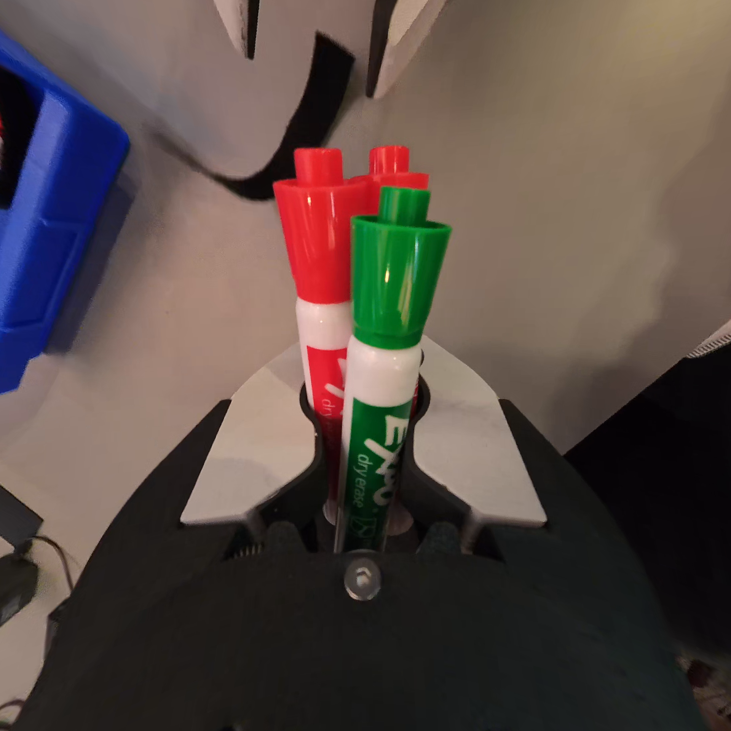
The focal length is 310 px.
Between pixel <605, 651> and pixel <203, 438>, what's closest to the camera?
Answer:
Pixel <605, 651>, I think.
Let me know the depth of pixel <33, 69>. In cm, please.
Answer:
13.7 cm.
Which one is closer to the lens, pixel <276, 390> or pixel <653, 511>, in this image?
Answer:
Should be pixel <276, 390>.
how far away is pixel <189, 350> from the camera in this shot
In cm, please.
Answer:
The depth is 22.8 cm.
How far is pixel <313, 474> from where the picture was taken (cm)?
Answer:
Estimated at 7.2 cm.
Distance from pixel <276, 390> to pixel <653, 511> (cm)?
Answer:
Roughly 33.6 cm.
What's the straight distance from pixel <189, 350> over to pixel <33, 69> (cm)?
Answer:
My estimate is 15.2 cm.
